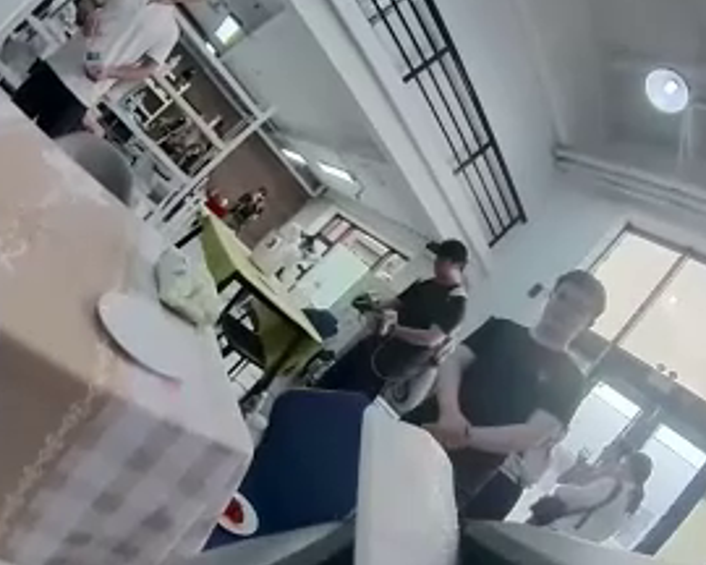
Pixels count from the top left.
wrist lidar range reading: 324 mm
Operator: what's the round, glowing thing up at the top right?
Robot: it's a ceiling lamp that's switched on.
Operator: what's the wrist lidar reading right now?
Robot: 324 mm
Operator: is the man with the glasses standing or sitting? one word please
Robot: standing
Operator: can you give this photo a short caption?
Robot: a tilted view of people in a bright, white-walled room with tables and big windows.
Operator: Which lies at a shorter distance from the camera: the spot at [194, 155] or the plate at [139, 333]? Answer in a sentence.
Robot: Measured from the camera, the closer of the spot at [194, 155] and the plate at [139, 333] is the plate at [139, 333].
